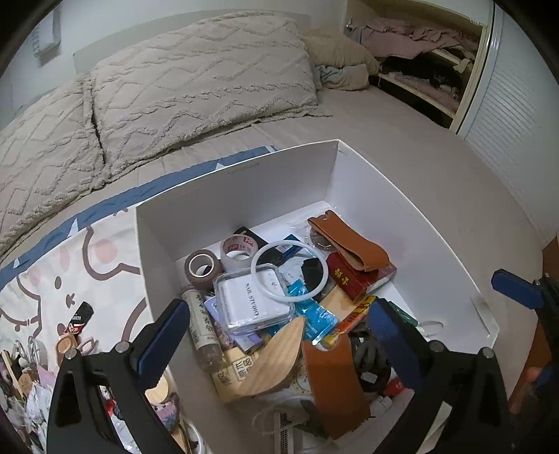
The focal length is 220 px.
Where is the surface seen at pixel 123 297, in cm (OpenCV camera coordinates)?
(-21.4, 8.0, 23.5)

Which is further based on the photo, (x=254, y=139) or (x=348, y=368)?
(x=254, y=139)

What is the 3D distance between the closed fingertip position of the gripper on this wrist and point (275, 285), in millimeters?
90

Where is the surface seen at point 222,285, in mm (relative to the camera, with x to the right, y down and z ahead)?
(-59, 50, 224)

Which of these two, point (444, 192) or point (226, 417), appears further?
point (444, 192)

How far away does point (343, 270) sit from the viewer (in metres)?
0.21

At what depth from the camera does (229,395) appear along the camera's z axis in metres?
0.16

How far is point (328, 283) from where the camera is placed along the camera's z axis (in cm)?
24.3

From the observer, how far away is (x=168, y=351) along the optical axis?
7.7 cm

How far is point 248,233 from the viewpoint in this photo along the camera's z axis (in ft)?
0.94

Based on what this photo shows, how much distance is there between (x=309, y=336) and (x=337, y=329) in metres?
0.03

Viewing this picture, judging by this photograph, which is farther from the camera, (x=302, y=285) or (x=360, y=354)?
(x=302, y=285)

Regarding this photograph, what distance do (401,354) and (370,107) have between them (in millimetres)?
861

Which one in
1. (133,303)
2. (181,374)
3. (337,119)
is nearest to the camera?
(181,374)

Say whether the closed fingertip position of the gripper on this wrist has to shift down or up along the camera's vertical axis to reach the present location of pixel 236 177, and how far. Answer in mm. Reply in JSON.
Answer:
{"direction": "up", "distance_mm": 103}

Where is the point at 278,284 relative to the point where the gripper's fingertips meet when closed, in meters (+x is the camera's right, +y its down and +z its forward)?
(0.001, 0.012, 0.090)

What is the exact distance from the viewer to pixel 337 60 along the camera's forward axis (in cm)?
64.8

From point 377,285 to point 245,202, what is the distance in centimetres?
18.6

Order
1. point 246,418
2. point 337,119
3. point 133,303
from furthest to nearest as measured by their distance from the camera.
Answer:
point 337,119, point 133,303, point 246,418

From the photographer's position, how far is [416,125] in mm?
605

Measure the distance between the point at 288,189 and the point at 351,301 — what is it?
16.4 cm

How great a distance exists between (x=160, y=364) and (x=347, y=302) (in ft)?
0.66

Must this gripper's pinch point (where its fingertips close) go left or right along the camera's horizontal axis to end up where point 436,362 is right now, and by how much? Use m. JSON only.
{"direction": "right", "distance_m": 0.058}

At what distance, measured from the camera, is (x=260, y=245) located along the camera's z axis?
10.52 inches

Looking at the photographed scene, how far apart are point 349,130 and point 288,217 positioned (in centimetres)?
39.8

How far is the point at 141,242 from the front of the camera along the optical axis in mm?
165

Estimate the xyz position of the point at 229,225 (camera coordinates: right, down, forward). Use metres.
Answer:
(-0.064, -0.018, 0.278)
